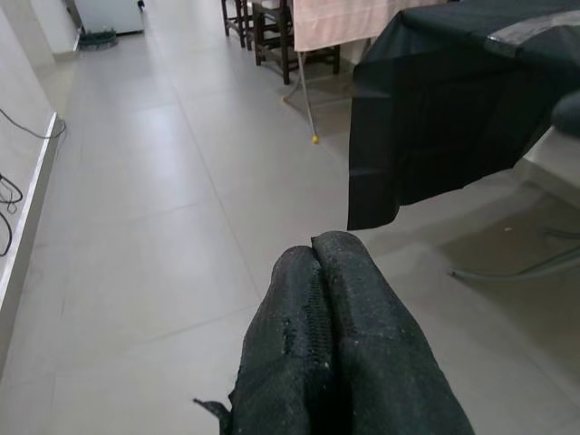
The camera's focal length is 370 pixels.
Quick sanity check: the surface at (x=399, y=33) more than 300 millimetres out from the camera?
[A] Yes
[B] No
[A] Yes
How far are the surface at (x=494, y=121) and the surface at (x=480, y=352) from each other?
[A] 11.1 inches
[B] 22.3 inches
[B] 22.3 inches
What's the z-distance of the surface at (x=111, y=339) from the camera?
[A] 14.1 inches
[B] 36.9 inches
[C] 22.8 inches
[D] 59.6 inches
[B] 36.9 inches
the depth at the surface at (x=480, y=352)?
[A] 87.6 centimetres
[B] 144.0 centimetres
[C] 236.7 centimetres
[A] 87.6 centimetres
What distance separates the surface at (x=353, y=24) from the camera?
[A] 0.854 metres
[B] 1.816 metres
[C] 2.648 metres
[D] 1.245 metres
[D] 1.245 metres
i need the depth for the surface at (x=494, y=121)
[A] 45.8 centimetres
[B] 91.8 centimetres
[B] 91.8 centimetres
